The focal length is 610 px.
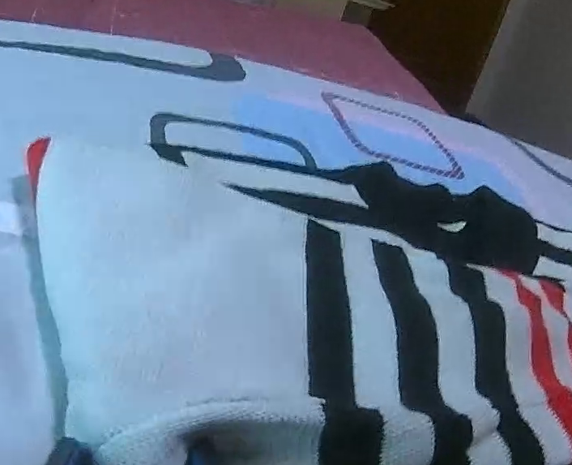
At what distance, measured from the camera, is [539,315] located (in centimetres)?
29.0

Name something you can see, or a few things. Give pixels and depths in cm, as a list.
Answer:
- striped garment (234,328): 20.2 cm

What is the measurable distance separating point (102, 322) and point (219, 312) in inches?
1.66

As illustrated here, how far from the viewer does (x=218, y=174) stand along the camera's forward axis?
1.043 feet

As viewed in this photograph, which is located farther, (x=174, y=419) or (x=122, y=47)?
(x=122, y=47)

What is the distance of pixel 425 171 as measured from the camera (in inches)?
17.75

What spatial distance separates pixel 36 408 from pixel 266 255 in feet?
0.382

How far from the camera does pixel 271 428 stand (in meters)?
0.157

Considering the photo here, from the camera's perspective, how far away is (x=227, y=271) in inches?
8.92

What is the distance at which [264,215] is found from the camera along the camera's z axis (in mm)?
274

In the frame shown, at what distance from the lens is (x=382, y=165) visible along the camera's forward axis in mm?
399

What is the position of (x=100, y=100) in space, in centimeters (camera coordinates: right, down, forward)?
(-11.4, -8.6, 36.5)

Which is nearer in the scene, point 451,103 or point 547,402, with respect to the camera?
point 547,402

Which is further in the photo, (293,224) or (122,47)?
(122,47)

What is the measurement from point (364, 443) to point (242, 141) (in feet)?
0.796

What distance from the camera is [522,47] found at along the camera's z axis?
3.264 m

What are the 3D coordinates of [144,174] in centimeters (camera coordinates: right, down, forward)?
(-6.1, -2.6, 25.8)

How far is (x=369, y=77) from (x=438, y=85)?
2.079 metres
